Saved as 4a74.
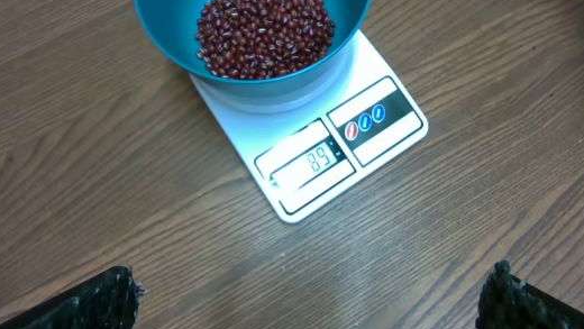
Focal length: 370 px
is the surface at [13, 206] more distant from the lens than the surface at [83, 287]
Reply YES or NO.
YES
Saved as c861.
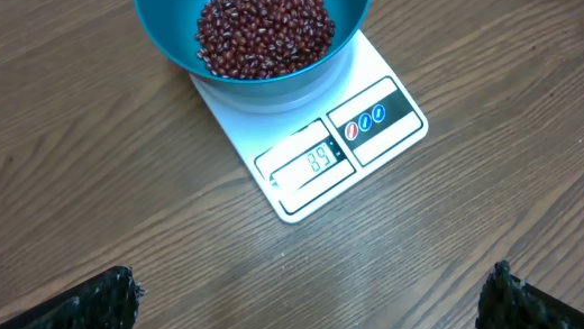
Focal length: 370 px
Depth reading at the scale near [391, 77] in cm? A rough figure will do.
32
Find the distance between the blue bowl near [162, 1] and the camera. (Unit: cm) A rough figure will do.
28
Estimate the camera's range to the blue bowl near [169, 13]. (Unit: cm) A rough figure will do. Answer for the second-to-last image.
29
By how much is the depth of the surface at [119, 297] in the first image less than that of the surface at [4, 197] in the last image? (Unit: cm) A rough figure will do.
24
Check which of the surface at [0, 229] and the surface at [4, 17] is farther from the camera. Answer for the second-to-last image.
surface at [4, 17]
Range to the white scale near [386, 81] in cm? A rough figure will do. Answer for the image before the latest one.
32
